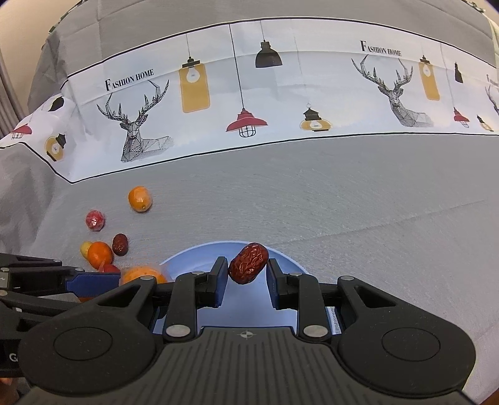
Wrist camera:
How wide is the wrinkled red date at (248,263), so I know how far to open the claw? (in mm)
About 18 millimeters
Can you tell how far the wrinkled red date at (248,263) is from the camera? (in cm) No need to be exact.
About 14 centimeters
